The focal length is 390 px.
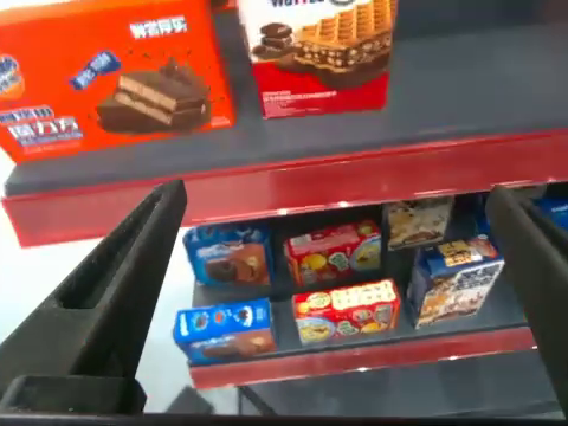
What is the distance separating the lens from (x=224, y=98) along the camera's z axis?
0.266 meters

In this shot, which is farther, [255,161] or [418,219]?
[418,219]

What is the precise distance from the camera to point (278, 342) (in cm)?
58.1

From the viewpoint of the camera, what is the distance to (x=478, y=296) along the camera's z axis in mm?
526

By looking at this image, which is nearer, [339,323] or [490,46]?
[490,46]

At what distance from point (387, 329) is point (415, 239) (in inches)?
6.03

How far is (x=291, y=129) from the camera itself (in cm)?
27.4

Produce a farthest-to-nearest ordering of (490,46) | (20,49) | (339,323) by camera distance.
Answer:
1. (339,323)
2. (490,46)
3. (20,49)

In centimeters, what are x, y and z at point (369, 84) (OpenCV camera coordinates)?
(6.0, -8.9, 26.7)

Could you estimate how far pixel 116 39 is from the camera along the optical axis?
229mm

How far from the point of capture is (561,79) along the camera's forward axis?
0.962ft

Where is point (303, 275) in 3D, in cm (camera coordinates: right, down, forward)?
(3.3, 10.0, 62.6)

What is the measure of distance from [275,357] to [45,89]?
46.5 cm

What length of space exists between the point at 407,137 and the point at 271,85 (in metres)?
0.099

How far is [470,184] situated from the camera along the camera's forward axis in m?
0.269

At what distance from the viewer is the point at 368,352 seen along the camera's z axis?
0.577 m

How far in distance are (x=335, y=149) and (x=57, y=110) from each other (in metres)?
0.184

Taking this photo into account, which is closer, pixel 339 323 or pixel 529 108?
pixel 529 108

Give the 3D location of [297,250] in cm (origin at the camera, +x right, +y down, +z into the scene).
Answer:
(2.2, 5.7, 59.5)

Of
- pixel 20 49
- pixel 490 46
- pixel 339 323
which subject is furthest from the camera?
pixel 339 323

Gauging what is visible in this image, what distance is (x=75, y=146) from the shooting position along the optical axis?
284 mm

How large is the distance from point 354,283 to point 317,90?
443 mm

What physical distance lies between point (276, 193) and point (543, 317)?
193 mm
